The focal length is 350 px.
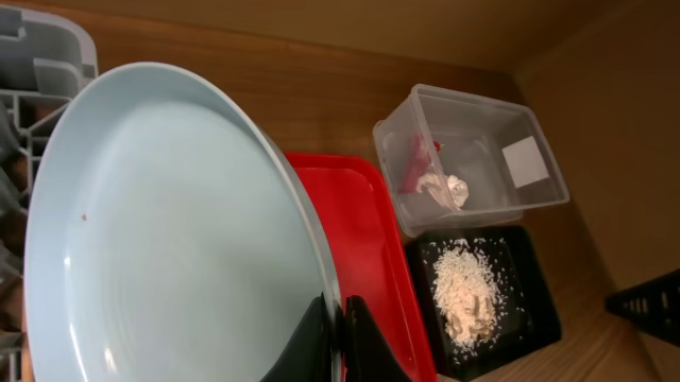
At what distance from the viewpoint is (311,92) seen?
0.49m

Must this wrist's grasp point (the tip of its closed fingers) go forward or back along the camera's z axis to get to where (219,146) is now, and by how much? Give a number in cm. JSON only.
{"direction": "forward", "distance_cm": 4.8}

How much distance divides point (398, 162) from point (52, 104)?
389 millimetres

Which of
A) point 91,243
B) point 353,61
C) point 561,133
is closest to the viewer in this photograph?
point 91,243

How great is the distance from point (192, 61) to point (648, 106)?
837mm

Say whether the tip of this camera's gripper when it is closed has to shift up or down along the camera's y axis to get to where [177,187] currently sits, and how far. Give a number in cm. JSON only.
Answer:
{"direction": "up", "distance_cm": 3.6}

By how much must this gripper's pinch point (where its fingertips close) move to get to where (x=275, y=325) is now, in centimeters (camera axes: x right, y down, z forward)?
(-2.4, 1.8, 3.8)

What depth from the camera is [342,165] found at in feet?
1.52

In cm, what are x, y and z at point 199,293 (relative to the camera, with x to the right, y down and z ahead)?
(-6.5, 4.6, 15.7)

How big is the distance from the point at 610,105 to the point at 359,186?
63.4 cm

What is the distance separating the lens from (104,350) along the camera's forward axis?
0.18 m

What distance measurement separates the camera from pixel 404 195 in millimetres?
488

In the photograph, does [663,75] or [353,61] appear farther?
[663,75]

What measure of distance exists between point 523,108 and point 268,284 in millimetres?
620

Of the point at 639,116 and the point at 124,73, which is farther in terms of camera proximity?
the point at 639,116

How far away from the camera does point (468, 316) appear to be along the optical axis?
1.589ft

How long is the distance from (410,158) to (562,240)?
482 mm

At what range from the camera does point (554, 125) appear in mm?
829

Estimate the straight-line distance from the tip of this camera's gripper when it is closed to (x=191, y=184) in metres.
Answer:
0.10

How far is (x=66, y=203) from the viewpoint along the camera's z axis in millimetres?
185

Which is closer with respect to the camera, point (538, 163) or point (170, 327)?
point (170, 327)

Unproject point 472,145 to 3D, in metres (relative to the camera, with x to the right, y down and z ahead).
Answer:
(0.251, -0.088, 0.657)

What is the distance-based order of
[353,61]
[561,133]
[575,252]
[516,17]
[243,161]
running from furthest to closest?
1. [561,133]
2. [575,252]
3. [516,17]
4. [353,61]
5. [243,161]

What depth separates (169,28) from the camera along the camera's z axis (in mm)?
409

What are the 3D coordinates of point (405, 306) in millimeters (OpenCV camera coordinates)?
(82, 145, 436)

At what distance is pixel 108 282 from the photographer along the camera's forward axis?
0.18 meters

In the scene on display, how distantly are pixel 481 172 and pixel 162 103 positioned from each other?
597mm
